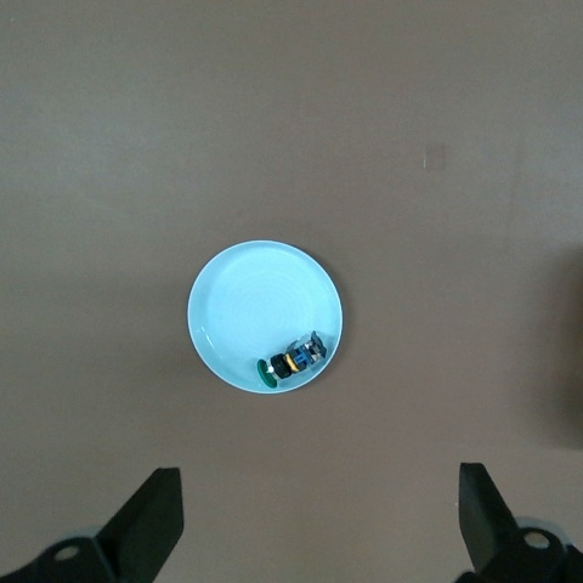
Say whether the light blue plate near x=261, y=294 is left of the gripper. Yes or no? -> Yes
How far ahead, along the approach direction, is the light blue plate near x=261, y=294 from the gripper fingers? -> It's 41.0 centimeters.
